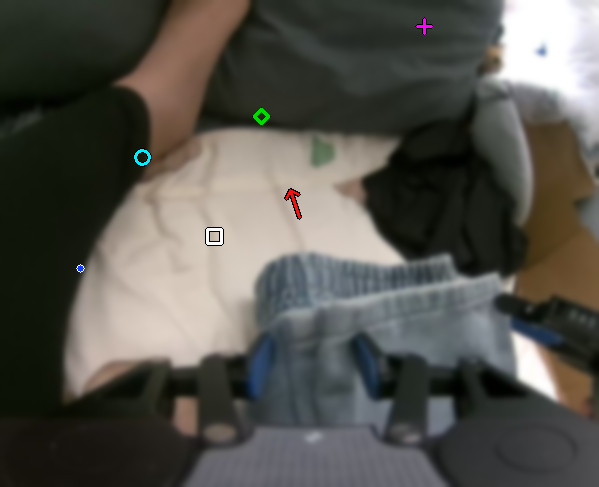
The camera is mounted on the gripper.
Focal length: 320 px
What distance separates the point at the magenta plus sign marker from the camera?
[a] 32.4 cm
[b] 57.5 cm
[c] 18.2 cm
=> [a]
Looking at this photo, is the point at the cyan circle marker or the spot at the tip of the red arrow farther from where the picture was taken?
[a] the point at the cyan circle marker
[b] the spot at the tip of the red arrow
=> [b]
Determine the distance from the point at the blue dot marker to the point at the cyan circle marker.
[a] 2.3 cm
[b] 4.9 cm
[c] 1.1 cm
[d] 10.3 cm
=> [d]
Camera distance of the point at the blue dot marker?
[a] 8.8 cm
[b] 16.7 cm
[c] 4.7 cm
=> [b]
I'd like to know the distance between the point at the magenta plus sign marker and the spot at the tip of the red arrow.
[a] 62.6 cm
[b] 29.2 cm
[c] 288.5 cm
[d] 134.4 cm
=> [b]
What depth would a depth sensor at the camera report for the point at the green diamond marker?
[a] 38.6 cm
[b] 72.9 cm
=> [a]
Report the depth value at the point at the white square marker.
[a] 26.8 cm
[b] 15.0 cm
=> [a]
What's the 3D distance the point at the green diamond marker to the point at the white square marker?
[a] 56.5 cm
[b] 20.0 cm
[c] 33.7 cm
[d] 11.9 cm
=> [b]
